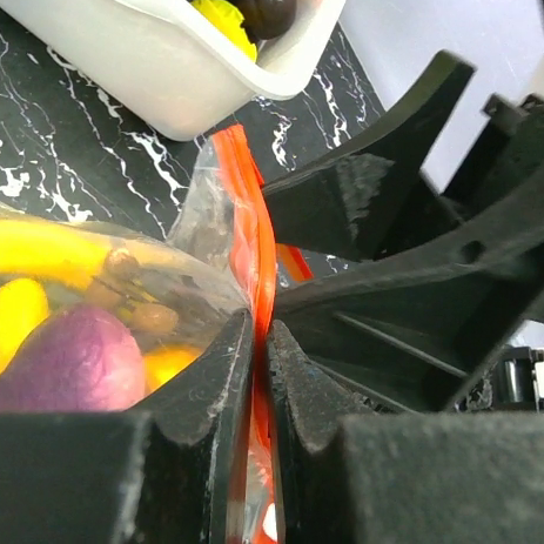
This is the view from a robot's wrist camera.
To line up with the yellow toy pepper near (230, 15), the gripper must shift left.
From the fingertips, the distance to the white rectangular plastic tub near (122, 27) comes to 29.8 centimetres.
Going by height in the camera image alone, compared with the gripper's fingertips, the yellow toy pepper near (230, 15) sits higher.
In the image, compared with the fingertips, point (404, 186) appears higher.
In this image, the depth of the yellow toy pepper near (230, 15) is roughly 44.5 centimetres.
